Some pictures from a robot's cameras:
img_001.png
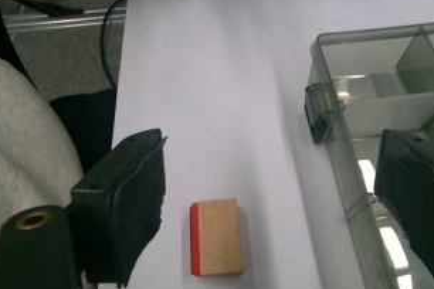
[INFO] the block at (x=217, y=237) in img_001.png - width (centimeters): 2.5
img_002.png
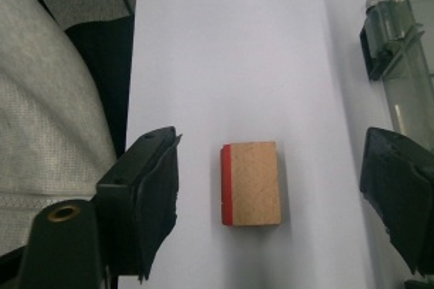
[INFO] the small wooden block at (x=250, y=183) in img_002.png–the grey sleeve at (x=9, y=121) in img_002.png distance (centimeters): 15.4
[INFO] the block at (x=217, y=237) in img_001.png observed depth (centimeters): 15.1
